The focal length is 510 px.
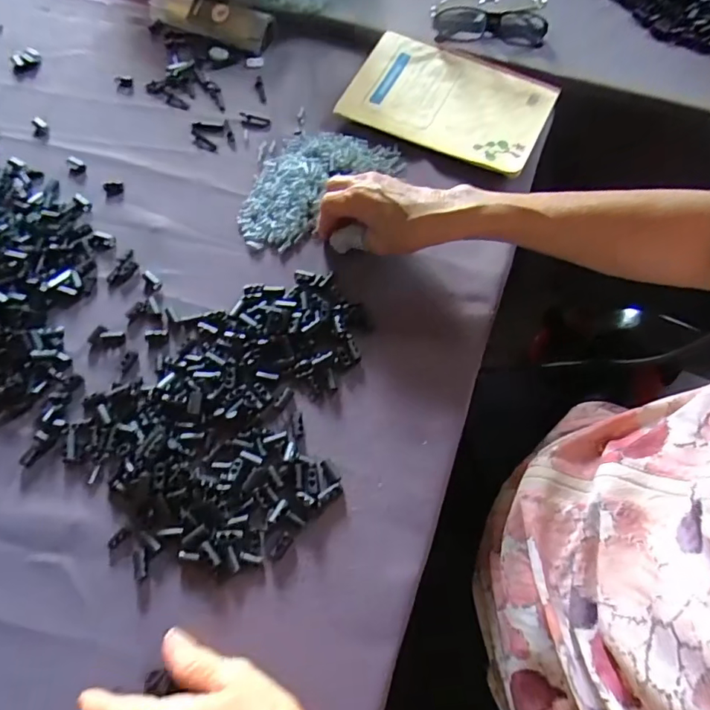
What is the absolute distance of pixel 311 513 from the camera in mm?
368

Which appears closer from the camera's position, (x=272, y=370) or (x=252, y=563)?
(x=252, y=563)

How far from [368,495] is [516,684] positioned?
6.61 inches

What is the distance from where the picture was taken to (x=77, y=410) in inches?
16.07

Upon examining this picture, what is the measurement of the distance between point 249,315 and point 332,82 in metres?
0.340

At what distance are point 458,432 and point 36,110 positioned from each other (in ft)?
1.855

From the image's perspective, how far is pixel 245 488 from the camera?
376 millimetres

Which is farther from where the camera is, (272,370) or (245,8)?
(245,8)

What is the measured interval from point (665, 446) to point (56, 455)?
43.1 centimetres

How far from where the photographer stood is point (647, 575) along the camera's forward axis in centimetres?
27.5

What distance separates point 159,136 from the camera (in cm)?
54.7

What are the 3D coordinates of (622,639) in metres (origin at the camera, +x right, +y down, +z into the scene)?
(0.144, 0.153, 0.269)

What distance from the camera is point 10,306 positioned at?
42.6cm

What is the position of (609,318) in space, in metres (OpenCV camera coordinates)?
(0.514, -0.073, 1.001)

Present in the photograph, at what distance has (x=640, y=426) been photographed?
1.202 feet

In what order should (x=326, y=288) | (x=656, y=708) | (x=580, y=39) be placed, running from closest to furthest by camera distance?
(x=656, y=708) → (x=326, y=288) → (x=580, y=39)

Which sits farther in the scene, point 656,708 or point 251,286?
point 251,286

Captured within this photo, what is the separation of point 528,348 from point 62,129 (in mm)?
859

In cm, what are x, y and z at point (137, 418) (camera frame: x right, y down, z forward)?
(-16.9, 4.9, 40.2)

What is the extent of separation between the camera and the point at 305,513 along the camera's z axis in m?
0.368

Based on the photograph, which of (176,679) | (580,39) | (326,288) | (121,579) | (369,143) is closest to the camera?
(176,679)

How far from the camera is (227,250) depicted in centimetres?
47.6

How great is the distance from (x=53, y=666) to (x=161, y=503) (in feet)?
0.376
